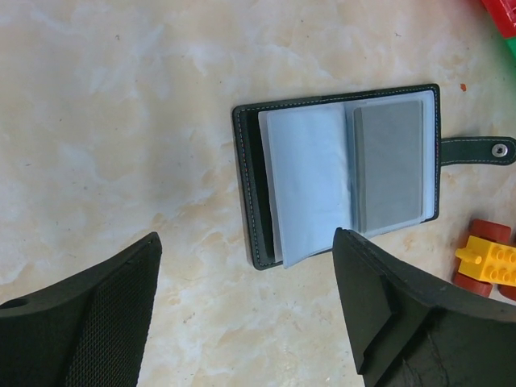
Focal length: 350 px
L/R offset from the gripper to the card holder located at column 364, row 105 (centimeters; count left as positive): -7
the card holder distance from viewpoint (centimeters): 22
